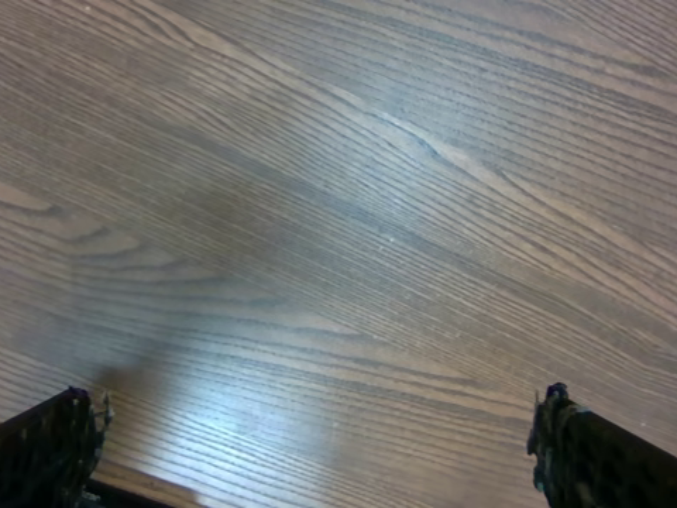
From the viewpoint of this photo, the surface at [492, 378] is 0.39 meters away.
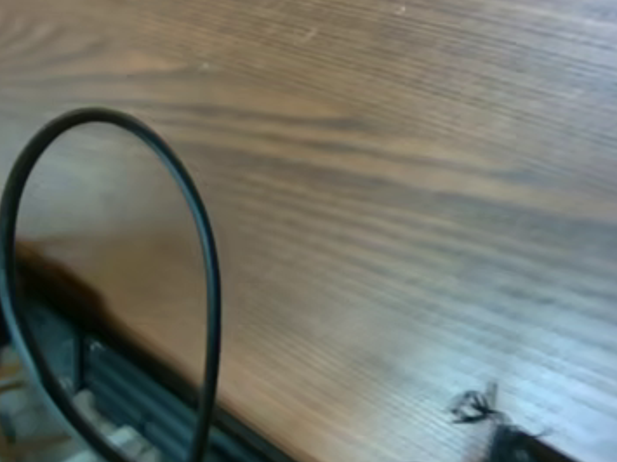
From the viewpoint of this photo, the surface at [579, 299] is 0.23 meters away.
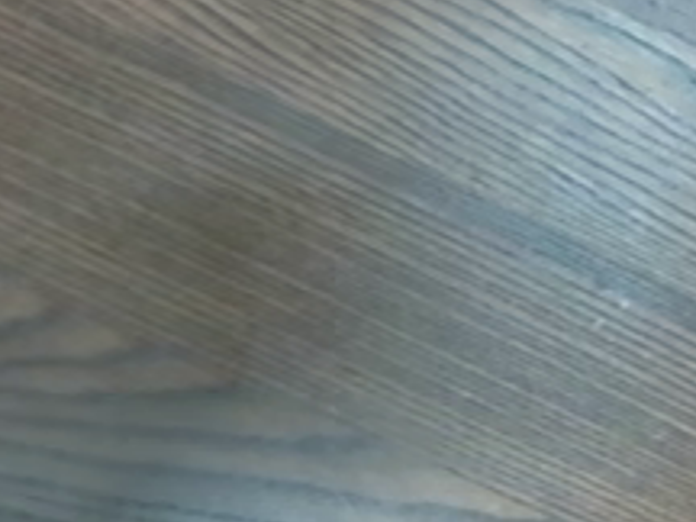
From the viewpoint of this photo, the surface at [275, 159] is 0.35 meters away.
